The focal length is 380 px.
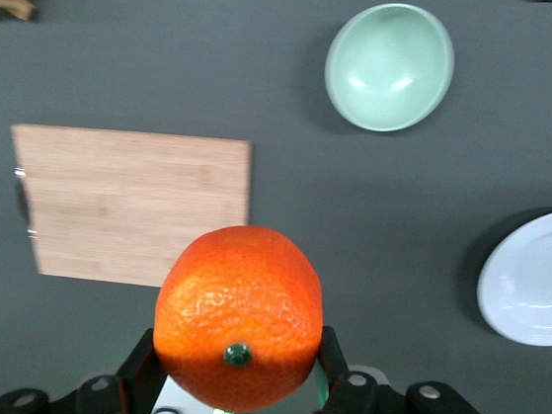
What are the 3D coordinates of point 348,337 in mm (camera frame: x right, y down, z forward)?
(118, 214, 625)

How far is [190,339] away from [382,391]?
0.063 m

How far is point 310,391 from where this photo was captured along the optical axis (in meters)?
0.666

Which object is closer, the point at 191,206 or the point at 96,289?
the point at 191,206

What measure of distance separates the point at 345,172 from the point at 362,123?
3.54 inches

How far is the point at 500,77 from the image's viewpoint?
0.481 metres

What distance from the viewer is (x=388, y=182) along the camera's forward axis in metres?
0.534

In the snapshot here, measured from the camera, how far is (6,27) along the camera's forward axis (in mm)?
488

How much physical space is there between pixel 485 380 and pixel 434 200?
13.52 inches

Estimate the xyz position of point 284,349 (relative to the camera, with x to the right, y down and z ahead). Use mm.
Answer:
(3, 47, 127)

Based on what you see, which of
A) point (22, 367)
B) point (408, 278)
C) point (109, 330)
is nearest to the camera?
point (408, 278)

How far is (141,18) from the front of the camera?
0.478m

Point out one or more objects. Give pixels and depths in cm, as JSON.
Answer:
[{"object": "pale green bowl", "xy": [391, 67], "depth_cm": 47.4}, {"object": "plate", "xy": [532, 282], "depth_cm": 55.5}, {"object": "orange", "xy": [238, 316], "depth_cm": 12.4}, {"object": "board", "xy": [133, 203], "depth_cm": 54.9}]

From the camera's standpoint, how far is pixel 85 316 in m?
0.640

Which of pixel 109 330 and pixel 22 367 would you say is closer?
pixel 109 330

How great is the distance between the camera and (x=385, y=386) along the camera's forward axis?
11.8 centimetres

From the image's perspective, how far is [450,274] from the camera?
22.72 inches

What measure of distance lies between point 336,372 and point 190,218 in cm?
45.8
